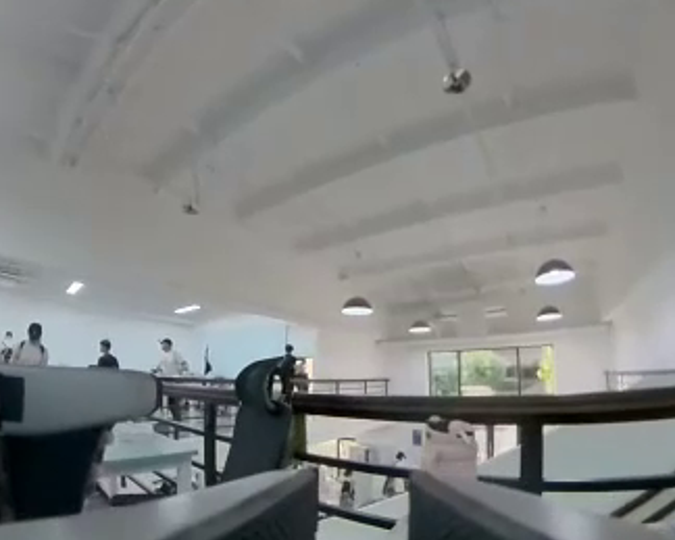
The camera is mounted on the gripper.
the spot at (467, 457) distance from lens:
40.7 cm
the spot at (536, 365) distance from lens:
520.4 cm
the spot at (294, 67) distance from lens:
270.0 cm
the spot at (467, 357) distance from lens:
574.8 cm
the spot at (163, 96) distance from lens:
286.3 cm
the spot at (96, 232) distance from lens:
483.0 cm
